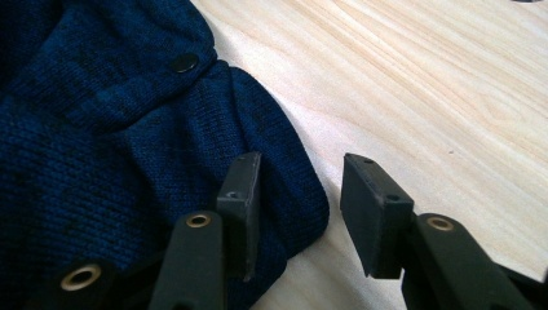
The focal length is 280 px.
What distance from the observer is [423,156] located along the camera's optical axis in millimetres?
124

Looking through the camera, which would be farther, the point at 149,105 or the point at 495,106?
the point at 495,106

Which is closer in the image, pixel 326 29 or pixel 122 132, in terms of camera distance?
pixel 122 132

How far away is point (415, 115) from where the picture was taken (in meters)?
0.132

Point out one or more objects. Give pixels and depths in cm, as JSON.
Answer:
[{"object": "dark button", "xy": [186, 62], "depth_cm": 11.4}, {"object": "garment", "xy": [97, 149], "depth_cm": 8.5}]

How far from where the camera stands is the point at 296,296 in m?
0.104

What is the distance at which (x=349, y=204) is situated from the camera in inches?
3.47

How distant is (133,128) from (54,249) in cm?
4.1

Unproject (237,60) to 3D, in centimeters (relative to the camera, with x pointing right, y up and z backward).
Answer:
(-1.9, 4.9, -14.6)

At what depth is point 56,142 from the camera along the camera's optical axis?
0.261 ft

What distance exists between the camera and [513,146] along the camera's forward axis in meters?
0.125

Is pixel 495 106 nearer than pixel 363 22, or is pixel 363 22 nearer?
pixel 495 106

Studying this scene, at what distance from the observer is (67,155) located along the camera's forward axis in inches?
3.13

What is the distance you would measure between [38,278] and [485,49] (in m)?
0.208

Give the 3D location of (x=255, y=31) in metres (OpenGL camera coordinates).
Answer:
(-0.010, 0.067, -0.153)

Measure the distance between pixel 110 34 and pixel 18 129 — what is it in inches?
2.26

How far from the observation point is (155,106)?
0.337ft
